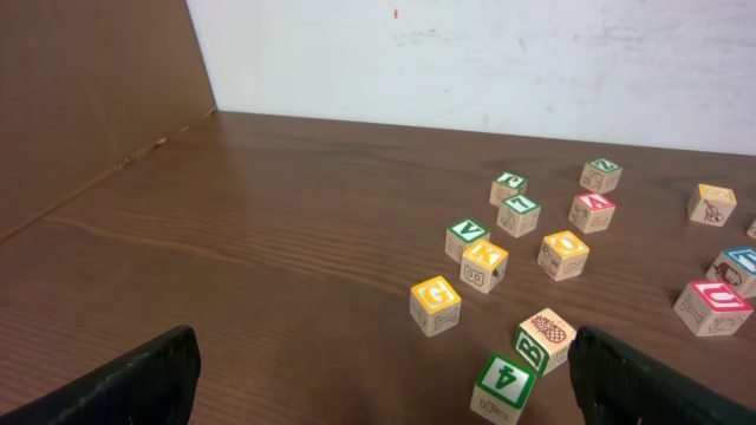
Q: How far does the cube located at column 712, row 308 sit to either side of the jaws, in cm? A rough figure will do. Answer in JSON. Positive means right.
A: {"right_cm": 25}
Q: What's the lateral misalignment of the pineapple block located at column 545, row 335 relative to the jaws, in cm? A rough figure will do. Answer in JSON. Count right as positive.
A: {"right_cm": 12}
Q: How far forward along the gripper's pointing direction does the cube located at column 712, row 308 sit relative to the gripper's fingertips, in cm? A rough figure will do. Answer in JSON.
A: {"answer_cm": 15}
